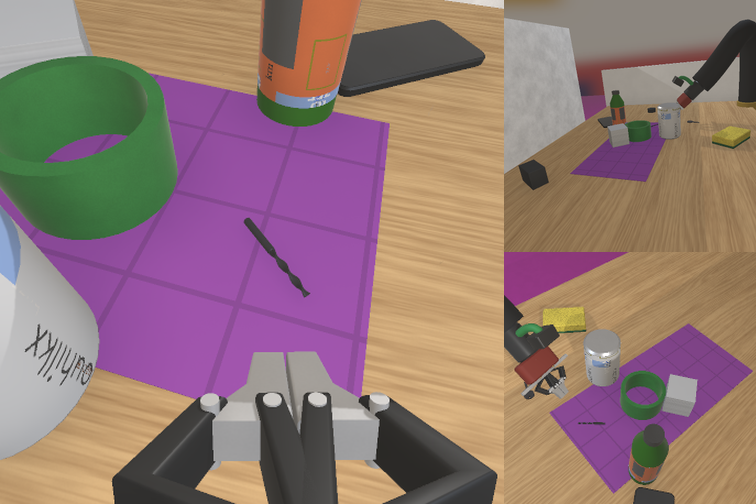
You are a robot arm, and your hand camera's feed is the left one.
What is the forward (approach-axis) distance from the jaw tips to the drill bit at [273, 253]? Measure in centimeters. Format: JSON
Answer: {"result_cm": 7.7}
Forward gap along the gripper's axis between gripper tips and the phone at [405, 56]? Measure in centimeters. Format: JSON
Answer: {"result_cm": 21.7}
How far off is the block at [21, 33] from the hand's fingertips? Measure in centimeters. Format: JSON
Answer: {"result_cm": 21.9}
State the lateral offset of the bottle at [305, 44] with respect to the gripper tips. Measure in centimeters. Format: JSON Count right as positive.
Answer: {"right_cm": 2.0}
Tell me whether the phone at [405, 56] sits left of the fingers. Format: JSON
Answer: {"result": false}
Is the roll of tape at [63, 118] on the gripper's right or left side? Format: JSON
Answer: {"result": "left"}
